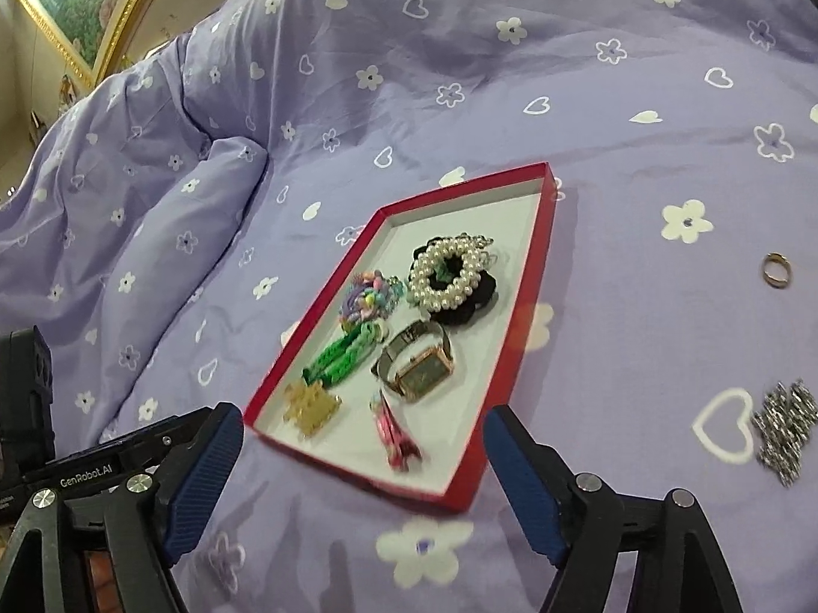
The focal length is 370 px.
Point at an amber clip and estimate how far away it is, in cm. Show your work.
Position in the image: (312, 407)
Edges: (286, 388), (327, 423)
Span in the image = sqrt((327 - 286)**2 + (423 - 388)**2) = 54 px
Actual span ~ 4.2 cm
Depth = focal length * actual span / span in the image = 370 * 4.2 / 54 = 28.8 cm
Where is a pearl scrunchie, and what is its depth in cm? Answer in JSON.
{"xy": [446, 271], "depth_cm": 27.4}
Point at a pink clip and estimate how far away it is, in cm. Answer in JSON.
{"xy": [397, 434], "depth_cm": 20.3}
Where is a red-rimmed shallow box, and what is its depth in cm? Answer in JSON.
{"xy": [525, 317], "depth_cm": 20.9}
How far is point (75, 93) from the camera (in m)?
1.24
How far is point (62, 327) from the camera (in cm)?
56.8
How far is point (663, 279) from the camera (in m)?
0.17
